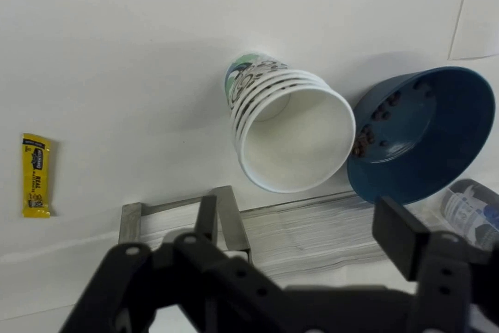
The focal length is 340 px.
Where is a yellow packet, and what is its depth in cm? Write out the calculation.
Position in the image: (36, 175)
Edges: (23, 175), (47, 176)
Size in pixels = sqrt((47 - 23)^2 + (176 - 175)^2) = 24 px
Physical size ≈ 2.5 cm
Depth = focal length * physical size / size in pixels = 340 * 2.5 / 24 = 35.4 cm
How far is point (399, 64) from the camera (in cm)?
39.2
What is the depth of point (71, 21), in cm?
30.4
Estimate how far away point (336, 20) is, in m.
0.35
